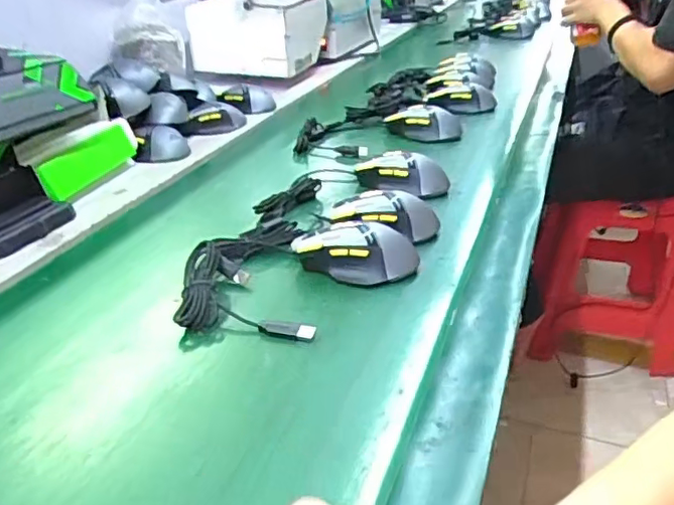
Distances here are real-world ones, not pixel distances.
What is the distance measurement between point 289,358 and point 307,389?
0.04 metres

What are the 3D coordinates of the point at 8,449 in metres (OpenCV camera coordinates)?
(-0.212, 0.127, 0.394)

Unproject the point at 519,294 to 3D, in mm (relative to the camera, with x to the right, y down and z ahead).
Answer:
(161, 37, 524)

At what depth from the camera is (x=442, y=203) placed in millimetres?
696

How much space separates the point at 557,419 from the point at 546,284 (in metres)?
0.32

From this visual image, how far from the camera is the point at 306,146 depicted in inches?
32.78

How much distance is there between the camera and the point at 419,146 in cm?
87.8

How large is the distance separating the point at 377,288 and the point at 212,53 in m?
0.74

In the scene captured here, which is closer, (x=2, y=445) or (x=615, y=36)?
(x=2, y=445)

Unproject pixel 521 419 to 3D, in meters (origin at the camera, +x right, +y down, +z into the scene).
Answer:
(0.417, 0.380, 1.340)

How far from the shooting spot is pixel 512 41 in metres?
1.51

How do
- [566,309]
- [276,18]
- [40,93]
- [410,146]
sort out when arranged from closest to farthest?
1. [40,93]
2. [410,146]
3. [276,18]
4. [566,309]

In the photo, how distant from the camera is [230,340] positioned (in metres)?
0.49

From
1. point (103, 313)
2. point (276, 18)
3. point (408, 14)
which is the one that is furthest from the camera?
point (408, 14)

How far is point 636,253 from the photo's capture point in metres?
1.67

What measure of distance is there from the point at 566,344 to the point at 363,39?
89.6 centimetres

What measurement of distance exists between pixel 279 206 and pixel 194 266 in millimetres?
157

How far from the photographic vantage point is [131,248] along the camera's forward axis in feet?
2.03

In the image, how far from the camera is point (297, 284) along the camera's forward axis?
21.65 inches

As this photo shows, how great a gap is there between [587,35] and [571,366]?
774mm

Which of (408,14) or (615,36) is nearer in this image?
(615,36)

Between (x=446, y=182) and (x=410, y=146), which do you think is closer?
(x=446, y=182)

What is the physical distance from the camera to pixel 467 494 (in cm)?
34.2
